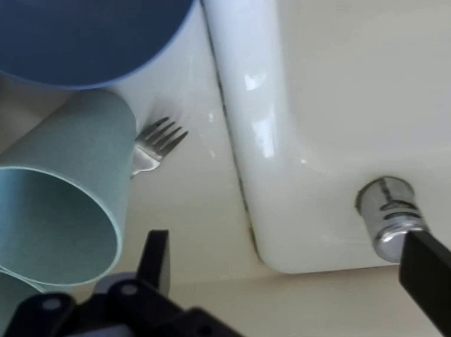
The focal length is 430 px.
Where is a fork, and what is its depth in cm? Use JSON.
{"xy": [151, 148], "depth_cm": 34.6}
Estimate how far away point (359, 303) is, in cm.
39.1
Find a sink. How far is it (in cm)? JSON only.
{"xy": [255, 69], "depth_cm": 29.5}
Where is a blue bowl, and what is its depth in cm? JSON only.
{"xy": [61, 33], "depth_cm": 26.8}
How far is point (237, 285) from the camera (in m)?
0.438
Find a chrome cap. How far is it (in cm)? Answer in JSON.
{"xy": [389, 216], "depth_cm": 31.3}
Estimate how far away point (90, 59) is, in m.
0.256
